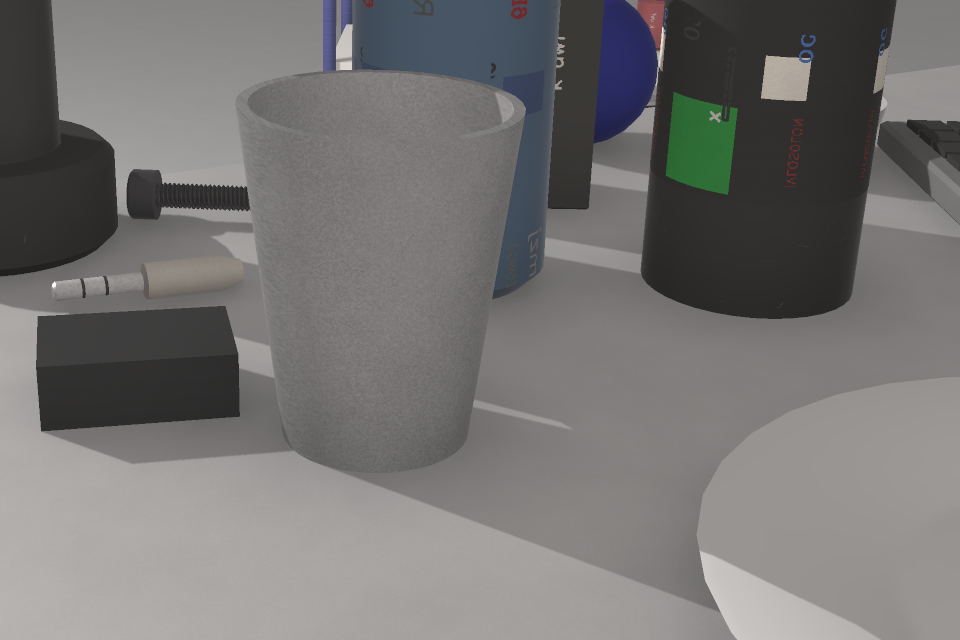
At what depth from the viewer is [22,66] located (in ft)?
1.650

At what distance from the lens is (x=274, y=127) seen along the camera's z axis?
0.354m

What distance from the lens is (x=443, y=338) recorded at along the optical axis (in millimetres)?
378

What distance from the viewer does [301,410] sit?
39.0cm

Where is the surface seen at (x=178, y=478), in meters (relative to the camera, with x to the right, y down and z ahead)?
(-0.078, 0.041, 0.384)

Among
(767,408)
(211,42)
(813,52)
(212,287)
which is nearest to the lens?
(767,408)

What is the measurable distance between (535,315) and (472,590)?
6.67 inches

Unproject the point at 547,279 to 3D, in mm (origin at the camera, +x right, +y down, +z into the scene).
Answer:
(24, -14, 529)

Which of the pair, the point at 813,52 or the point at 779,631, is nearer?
the point at 779,631

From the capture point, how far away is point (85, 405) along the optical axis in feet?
1.329

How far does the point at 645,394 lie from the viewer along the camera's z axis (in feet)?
1.455

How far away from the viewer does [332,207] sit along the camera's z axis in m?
0.355

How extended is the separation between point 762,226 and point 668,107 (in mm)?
51

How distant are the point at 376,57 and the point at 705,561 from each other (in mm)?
218

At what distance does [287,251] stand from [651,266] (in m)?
0.190

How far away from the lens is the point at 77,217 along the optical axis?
20.30 inches

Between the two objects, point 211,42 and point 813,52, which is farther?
point 211,42

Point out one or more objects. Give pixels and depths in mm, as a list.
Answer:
- block [136, 368]: 405 mm
